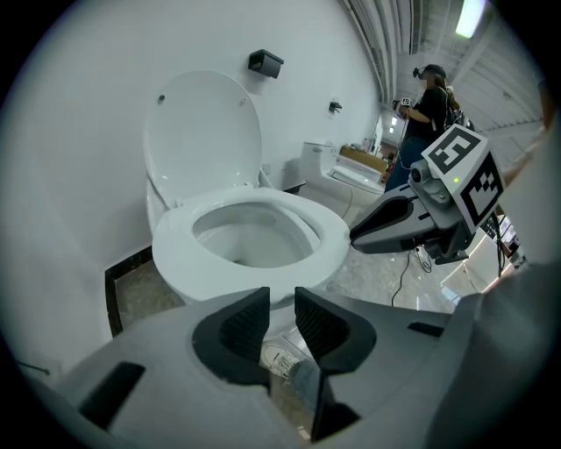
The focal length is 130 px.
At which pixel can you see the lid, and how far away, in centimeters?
(206, 132), 32.9 centimeters

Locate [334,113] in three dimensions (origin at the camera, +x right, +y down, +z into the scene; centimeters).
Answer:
(68.2, -137.5, 130.0)

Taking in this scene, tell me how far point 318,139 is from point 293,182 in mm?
552

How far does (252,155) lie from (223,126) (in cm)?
14.4

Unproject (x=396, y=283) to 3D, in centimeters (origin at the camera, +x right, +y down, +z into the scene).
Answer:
(82.8, 42.5, 71.0)

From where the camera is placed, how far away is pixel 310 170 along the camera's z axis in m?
1.073

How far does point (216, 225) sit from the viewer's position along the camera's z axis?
1.359 feet

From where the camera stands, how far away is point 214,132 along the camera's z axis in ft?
1.129

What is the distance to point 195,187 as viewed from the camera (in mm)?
370

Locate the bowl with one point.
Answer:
(179, 264)

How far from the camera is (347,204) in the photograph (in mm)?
998

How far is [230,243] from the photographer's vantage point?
1.540 ft

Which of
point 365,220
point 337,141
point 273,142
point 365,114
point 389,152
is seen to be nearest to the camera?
point 365,220

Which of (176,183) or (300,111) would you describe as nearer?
(176,183)

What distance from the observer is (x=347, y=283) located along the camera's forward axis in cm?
70.4

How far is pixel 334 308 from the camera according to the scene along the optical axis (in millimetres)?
69

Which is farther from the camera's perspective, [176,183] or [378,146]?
[378,146]

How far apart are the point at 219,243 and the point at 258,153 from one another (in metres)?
0.358

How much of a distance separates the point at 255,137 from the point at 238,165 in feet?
0.394
